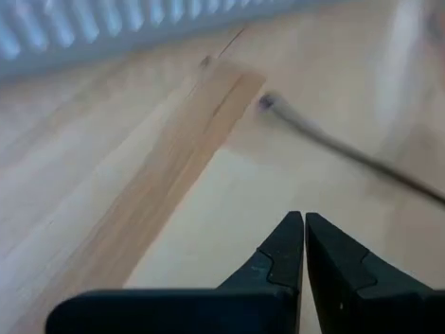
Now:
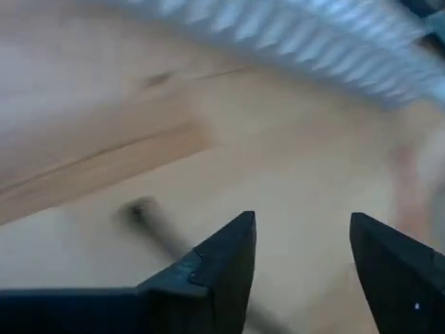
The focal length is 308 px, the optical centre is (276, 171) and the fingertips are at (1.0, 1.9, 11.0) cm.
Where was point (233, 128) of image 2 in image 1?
[270, 61]
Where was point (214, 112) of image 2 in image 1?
[251, 59]
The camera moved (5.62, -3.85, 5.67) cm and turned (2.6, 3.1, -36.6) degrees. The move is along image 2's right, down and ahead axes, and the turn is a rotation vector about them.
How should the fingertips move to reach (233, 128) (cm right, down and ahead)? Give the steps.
Same point in image 1: (270, 61)
Lens distortion: small
Without the rotation = (270, 61) rotated by (-2.6, -3.1, 36.6) degrees = (316, 89)
Parallax in x = 316 − 233 = 83 px
Pixels from centre = 316 − 276 = 40 px
Depth = (focal length × move right − pixels from centre × move ahead) / parallax = (308 × 5.62 − 40 × 5.67) / 83 = (1730.96 − 226.8) / 83 = 1504.16 / 83 = 18.1 cm
Right of the camera = (x − centre x) × depth / focal length = (233 − 276) × 18.1 / 308 = -2.5 cm
Down from the camera = (y − centre y) × depth / focal length = (128 − 171) × 18.1 / 308 = -2.5 cm
Offset = (right, down, depth) − fingertips = (-2.5, -2.5, 18.1) − (1.0, 1.9, 11.0) = (-3.5, -4.4, 7.1) cm
If I closed now, would that point be between the fingertips? no
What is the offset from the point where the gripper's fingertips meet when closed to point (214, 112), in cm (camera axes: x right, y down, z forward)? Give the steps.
Same point in image 1: (251, 59)
Lens distortion: small
Without the rotation = (251, 59) rotated by (-2.6, -3.1, 36.6) degrees = (302, 76)
Parallax in x = 302 − 214 = 88 px
Pixels from centre = 302 − 276 = 26 px
Depth = (focal length × move right − pixels from centre × move ahead) / parallax = (308 × 5.62 − 26 × 5.67) / 88 = (1730.96 − 147.42) / 88 = 1583.54 / 88 = 18.0 cm
Right of the camera = (x − centre x) × depth / focal length = (214 − 276) × 18.0 / 308 = -3.6 cm
Down from the camera = (y − centre y) × depth / focal length = (112 − 171) × 18.0 / 308 = -3.4 cm
Offset = (right, down, depth) − fingertips = (-3.6, -3.4, 18.0) − (1.0, 1.9, 11.0) = (-4.6, -5.3, 7.0) cm
If I closed now, would that point be between the fingertips? no
